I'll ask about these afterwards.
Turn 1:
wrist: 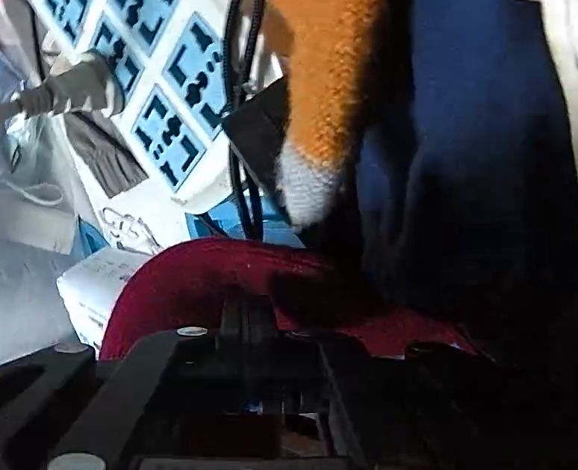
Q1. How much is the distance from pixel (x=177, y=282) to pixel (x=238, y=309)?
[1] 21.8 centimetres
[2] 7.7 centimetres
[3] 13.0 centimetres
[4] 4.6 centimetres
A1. 4

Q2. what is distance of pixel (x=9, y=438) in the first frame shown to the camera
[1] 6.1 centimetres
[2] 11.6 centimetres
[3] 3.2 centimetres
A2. 1

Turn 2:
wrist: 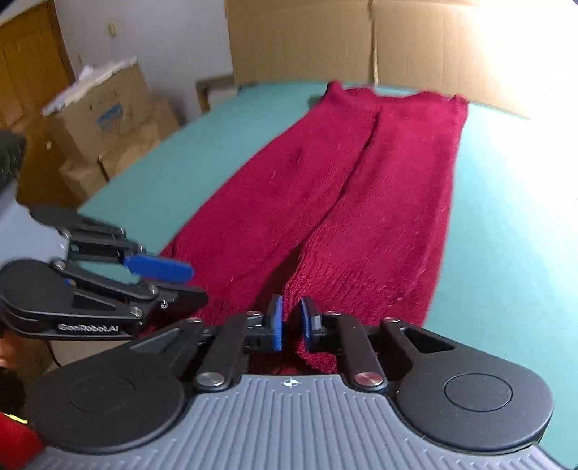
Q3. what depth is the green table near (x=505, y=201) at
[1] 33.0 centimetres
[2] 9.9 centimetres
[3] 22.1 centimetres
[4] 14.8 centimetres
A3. 3

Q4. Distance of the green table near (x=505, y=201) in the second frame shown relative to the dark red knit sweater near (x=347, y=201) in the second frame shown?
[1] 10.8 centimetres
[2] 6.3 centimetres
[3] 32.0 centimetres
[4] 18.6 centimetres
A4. 4

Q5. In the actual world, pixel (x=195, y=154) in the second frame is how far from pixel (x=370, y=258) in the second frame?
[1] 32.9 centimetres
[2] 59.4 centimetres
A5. 1

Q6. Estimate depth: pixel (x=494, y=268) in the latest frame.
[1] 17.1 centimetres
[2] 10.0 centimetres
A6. 1

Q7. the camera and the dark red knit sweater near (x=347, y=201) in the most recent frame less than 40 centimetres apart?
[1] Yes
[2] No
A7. 1

